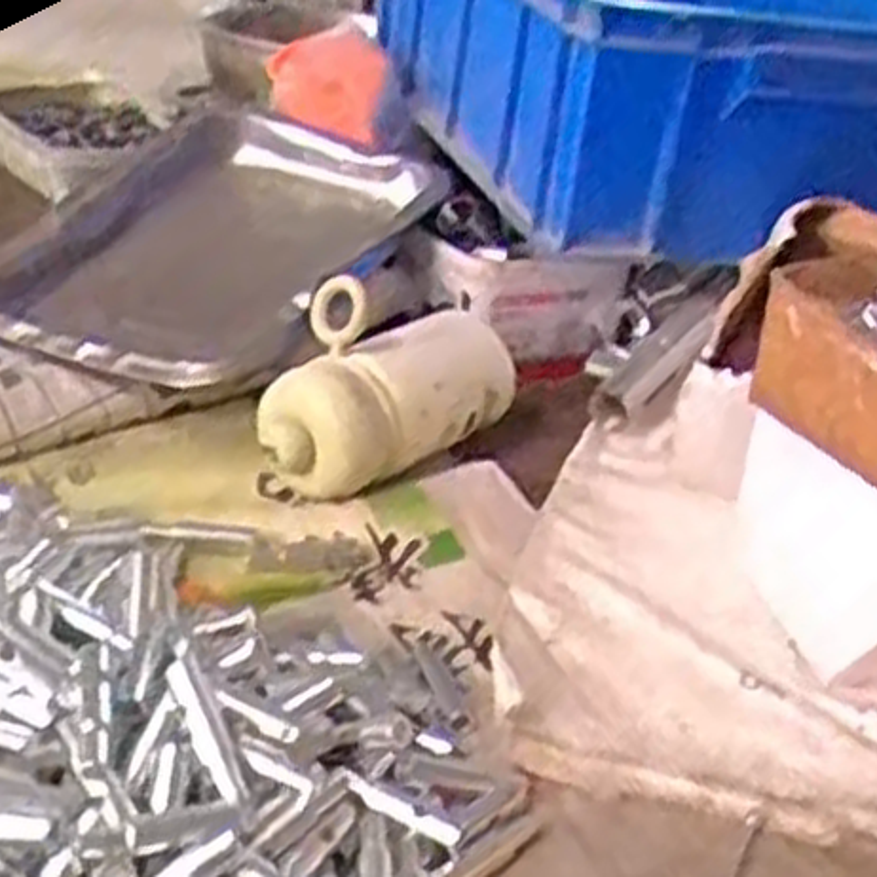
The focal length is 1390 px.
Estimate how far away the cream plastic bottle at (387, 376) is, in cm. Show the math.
Edges: (263, 393), (516, 393)
Actual size ≈ 12.7 cm
Size in pixels = 516 - 263 = 253 px
Depth = focal length * actual size / size in pixels = 1390 * 12.7 / 253 = 69.8 cm
